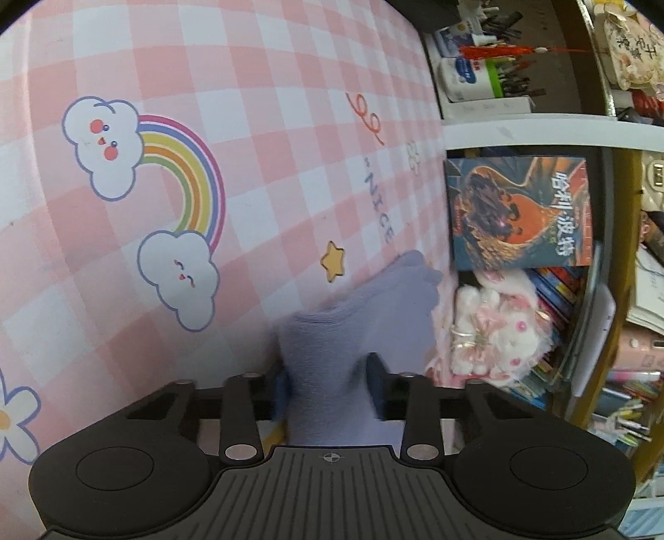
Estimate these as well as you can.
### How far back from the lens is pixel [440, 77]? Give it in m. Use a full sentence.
The depth of pixel [440, 77] is 0.415 metres.

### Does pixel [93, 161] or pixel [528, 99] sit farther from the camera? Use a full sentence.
Measured from the camera, the farther of pixel [93, 161] and pixel [528, 99] is pixel [528, 99].

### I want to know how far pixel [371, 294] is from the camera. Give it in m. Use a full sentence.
The range from the camera to pixel [371, 294] is 0.198 metres.

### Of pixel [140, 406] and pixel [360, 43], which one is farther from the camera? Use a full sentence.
Of pixel [360, 43] and pixel [140, 406], the one farther from the camera is pixel [360, 43].

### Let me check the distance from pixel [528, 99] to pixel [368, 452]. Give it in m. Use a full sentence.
A straight line from pixel [528, 99] to pixel [368, 452] would be 0.555 metres long.

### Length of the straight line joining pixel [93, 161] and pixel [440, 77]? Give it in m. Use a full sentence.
The distance of pixel [93, 161] from pixel [440, 77] is about 0.531 metres.

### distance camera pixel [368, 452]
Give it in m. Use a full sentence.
The range from the camera to pixel [368, 452] is 0.060 metres.

